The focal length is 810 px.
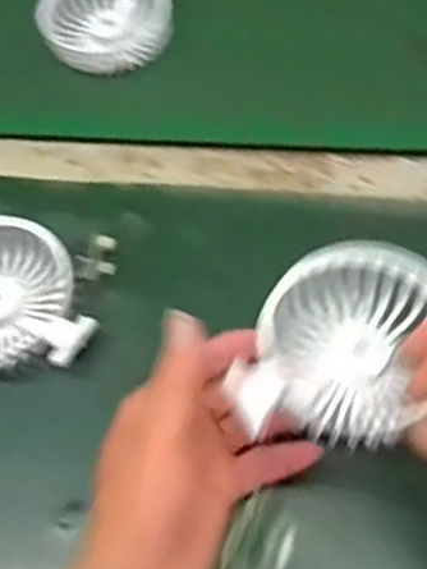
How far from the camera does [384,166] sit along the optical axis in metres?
0.529

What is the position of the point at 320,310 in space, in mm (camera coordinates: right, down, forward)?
(53, 12, 397)

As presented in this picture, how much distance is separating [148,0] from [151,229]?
198 mm

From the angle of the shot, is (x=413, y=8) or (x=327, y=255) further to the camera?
(x=413, y=8)

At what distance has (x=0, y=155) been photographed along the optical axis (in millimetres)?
555

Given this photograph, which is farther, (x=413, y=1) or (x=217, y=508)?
(x=413, y=1)

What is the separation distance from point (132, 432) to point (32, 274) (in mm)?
158

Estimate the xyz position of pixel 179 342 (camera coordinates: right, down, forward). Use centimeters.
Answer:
(-1.5, 2.6, 39.0)

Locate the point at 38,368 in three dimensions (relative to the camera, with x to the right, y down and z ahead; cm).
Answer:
(-9.8, 4.6, 47.8)

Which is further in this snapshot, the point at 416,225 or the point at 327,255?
the point at 416,225

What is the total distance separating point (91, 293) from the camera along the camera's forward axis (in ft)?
1.623

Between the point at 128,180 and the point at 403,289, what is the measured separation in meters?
0.220

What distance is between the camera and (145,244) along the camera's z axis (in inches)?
20.05

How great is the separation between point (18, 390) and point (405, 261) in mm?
229

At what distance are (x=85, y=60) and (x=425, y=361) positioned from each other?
367 millimetres

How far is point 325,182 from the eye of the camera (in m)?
0.524

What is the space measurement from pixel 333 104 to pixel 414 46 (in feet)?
0.245

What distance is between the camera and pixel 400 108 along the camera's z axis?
58.8cm

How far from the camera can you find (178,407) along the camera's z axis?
38.3 centimetres

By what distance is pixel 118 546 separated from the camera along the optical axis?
37.1 cm

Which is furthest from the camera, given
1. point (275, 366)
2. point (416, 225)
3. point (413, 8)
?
point (413, 8)

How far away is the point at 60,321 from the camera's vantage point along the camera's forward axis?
470 millimetres

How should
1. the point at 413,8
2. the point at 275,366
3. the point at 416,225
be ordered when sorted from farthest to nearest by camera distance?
the point at 413,8, the point at 416,225, the point at 275,366
